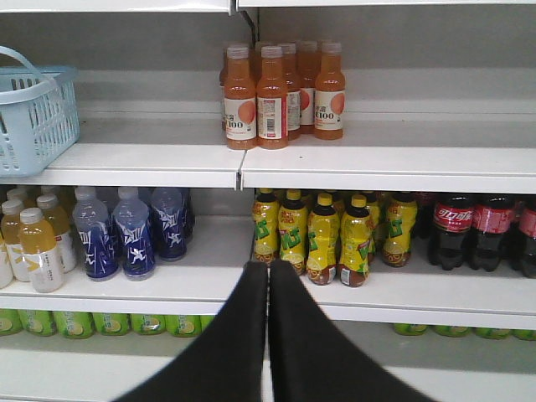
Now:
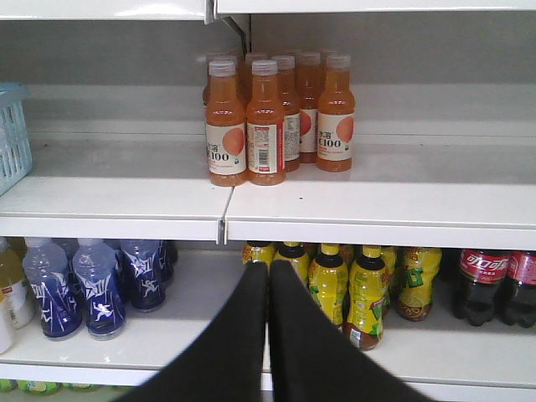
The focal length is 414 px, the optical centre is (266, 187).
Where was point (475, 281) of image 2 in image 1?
[446, 231]
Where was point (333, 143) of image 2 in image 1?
[328, 115]
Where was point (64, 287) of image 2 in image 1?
[106, 235]
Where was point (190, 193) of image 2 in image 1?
[211, 154]
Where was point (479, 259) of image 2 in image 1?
[448, 211]
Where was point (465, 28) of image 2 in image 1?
[437, 22]
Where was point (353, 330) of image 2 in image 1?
[343, 269]
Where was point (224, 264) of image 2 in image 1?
[235, 226]
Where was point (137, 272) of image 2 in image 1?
[165, 226]
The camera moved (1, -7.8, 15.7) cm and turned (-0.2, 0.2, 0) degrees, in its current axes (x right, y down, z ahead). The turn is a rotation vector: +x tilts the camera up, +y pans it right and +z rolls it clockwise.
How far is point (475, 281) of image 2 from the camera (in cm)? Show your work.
Same point in image 1: (446, 231)
Lens distortion: small
With the camera's turn undone = (446, 231) rotated by (0.2, -0.2, 0) degrees = (444, 229)
Disparity in y = 229 − 281 = -52 px
Pixels from centre = 229 − 187 = 42 px
Depth = (focal length × move down − pixels from centre × move ahead) / disparity = (414 × (-7.8) − 42 × 15.7) / (-52) = (-3229.2 − 659.4) / (-52) = -3888.6 / (-52) = 74.8 cm
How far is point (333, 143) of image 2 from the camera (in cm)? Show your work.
Same point in image 1: (328, 115)
Lens distortion: small
With the camera's turn undone = (328, 115) rotated by (0.2, -0.2, 0) degrees = (327, 114)
Disparity in y = 114 − 143 = -29 px
Pixels from centre = 114 − 187 = -73 px
Depth = (focal length × move down − pixels from centre × move ahead) / disparity = (414 × (-7.8) − (-73) × 15.7) / (-29) = (-3229.2 − (-1146.1)) / (-29) = -2083.1 / (-29) = 71.8 cm
